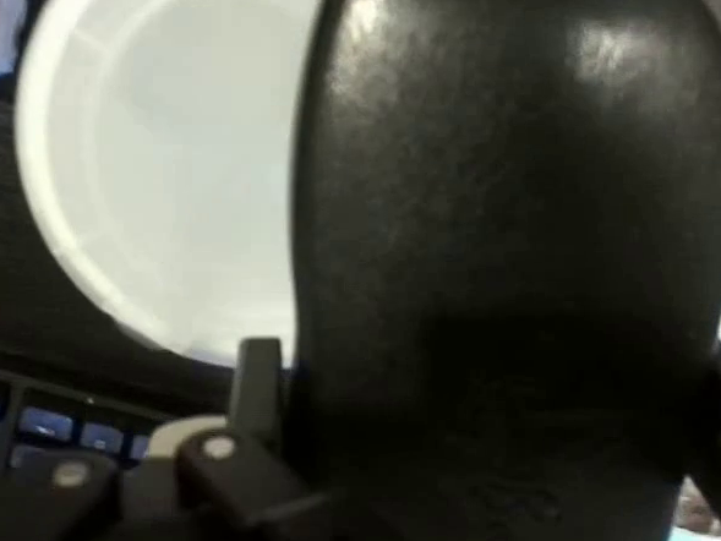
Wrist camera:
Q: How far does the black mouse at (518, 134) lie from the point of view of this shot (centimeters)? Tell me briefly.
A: That's 13.0 centimetres.
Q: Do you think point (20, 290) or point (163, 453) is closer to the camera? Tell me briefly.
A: Looks like point (163, 453).
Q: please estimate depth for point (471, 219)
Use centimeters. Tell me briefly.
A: Depth: 13.2 centimetres.
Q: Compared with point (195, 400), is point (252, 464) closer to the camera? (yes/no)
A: yes
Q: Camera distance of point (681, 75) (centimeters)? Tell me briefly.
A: It's 13.1 centimetres away.
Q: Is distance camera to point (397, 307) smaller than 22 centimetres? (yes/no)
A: yes
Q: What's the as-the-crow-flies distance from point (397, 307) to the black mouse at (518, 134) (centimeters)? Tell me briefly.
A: Roughly 3.1 centimetres.
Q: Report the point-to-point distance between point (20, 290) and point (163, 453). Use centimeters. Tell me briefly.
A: 32.1 centimetres or so.
